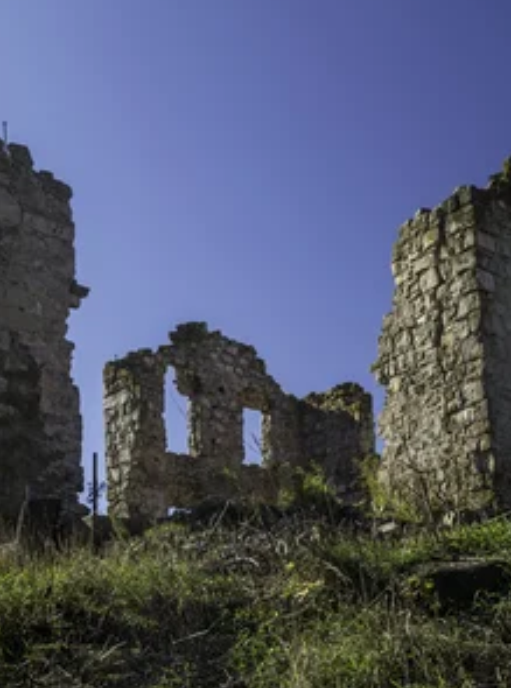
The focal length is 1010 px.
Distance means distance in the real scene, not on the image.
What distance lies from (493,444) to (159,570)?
650 cm

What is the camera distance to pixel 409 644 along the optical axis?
14.2 ft

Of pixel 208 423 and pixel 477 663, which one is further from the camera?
pixel 208 423

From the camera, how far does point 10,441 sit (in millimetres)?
9639

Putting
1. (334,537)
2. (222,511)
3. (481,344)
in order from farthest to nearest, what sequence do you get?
(481,344)
(222,511)
(334,537)

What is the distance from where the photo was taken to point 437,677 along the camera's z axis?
4116mm

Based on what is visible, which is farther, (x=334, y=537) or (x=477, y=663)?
(x=334, y=537)

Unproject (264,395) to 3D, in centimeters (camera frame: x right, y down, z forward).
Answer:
(17, 95, 1855)

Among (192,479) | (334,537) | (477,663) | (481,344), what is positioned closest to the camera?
(477,663)

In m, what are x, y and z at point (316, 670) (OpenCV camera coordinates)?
(0.25, 1.36, 4.08)

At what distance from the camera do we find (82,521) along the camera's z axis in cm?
841

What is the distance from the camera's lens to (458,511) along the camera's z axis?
7562mm

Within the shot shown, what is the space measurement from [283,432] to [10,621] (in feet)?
44.0

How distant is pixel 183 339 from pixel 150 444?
7.28 feet

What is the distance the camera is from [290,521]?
664cm

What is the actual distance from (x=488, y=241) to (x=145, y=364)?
650 centimetres

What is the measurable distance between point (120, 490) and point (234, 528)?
9017 mm

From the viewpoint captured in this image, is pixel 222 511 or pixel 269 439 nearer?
pixel 222 511

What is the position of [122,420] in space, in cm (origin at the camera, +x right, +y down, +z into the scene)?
(-218, 127, 1655)

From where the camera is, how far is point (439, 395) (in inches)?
483

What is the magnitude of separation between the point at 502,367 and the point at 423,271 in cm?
173

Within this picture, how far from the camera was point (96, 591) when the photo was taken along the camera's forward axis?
5537mm

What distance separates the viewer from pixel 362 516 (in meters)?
7.78
